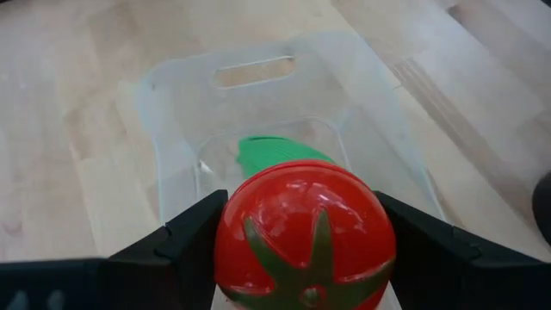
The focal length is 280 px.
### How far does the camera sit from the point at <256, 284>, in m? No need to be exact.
0.07

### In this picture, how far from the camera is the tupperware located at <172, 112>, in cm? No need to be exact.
24

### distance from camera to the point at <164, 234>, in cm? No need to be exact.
7

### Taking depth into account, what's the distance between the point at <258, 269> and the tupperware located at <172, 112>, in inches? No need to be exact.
8

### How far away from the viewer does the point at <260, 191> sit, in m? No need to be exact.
0.07

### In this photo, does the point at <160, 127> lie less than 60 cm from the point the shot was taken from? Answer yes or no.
Yes

